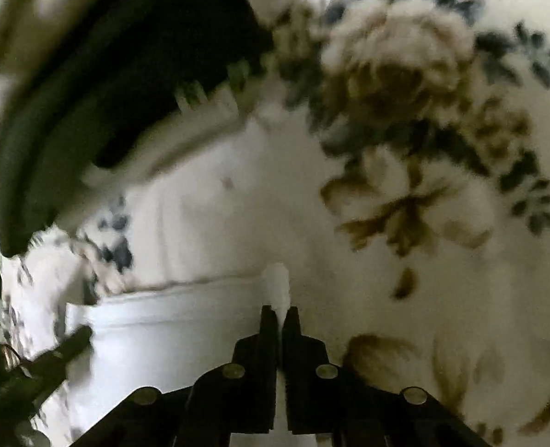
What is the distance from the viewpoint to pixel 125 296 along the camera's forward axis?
199 mm

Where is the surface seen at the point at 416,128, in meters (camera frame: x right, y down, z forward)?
(0.073, -0.051, 0.131)

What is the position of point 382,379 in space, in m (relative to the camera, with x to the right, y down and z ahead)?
(0.052, 0.074, 0.116)

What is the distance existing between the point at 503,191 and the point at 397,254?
65mm

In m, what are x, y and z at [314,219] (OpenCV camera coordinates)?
(0.020, -0.002, 0.148)

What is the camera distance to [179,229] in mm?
190

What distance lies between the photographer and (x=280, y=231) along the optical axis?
15.5 cm

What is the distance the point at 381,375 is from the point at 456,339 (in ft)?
0.132

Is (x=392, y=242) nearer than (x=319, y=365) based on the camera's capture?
No

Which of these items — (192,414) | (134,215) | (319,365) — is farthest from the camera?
(134,215)

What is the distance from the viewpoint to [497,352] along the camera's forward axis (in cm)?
9.5

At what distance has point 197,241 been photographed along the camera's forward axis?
0.181m

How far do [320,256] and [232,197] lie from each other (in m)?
0.066

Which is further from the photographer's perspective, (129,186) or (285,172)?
(129,186)

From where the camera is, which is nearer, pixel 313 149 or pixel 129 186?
pixel 313 149

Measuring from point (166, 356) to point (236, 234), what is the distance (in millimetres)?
93

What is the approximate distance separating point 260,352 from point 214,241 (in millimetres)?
94

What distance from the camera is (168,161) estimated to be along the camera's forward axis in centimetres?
20.6

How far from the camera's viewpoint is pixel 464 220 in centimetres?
11.5

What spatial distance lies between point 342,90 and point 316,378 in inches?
5.82

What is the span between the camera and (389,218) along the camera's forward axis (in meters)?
0.131

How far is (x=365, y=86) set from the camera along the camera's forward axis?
0.146 m

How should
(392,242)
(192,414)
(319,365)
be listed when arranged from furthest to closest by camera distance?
1. (392,242)
2. (319,365)
3. (192,414)
